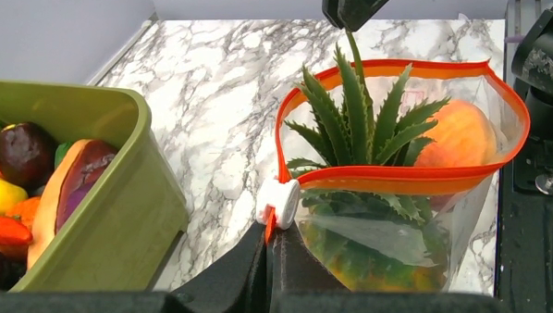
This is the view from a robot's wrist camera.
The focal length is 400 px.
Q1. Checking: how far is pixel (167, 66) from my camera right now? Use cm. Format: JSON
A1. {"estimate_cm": 78.0}

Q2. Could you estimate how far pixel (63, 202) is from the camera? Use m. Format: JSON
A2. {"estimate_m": 0.447}

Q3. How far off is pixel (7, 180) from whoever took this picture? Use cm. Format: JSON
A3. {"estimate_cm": 53.2}

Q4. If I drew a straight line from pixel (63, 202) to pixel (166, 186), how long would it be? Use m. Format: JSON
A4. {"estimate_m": 0.115}

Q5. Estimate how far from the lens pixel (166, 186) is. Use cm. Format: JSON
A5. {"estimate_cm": 44.9}

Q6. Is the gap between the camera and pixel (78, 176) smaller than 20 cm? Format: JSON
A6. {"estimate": false}

